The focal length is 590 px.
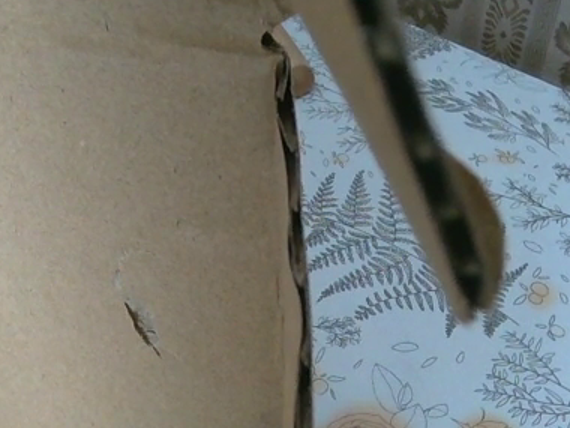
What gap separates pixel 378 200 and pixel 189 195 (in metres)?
0.27

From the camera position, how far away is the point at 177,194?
0.09 metres

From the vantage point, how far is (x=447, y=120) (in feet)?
1.25

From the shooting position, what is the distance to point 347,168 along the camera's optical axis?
36.5 cm

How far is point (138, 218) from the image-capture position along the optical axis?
9.6cm

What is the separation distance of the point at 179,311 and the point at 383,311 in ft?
0.69

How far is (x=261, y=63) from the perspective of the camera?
0.233ft

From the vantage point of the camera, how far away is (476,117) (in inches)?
14.97

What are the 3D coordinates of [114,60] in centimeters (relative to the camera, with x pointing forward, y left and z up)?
(8.3, 2.4, 2.1)

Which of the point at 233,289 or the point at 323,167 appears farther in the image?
the point at 323,167

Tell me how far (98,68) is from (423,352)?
235 millimetres

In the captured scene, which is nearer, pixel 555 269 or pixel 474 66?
pixel 555 269

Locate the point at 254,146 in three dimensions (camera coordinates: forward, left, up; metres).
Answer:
(0.077, 0.004, 0.009)

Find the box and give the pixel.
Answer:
[27, 182]

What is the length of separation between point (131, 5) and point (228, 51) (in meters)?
0.02

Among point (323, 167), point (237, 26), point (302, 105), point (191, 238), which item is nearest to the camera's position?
point (237, 26)

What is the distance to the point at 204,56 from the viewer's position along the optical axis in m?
0.07

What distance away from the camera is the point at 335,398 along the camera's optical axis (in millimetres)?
271
